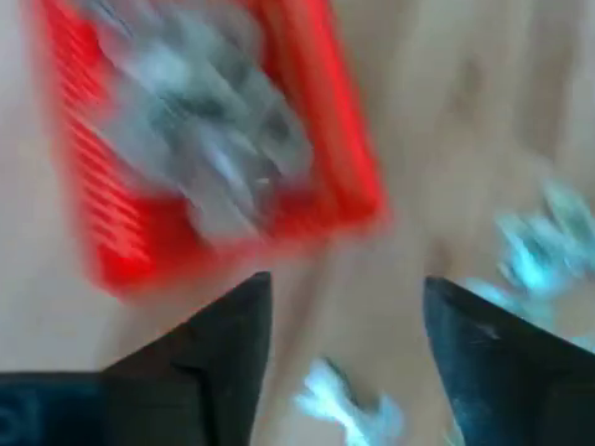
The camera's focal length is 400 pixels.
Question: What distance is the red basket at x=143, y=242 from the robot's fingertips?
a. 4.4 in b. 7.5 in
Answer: a. 4.4 in

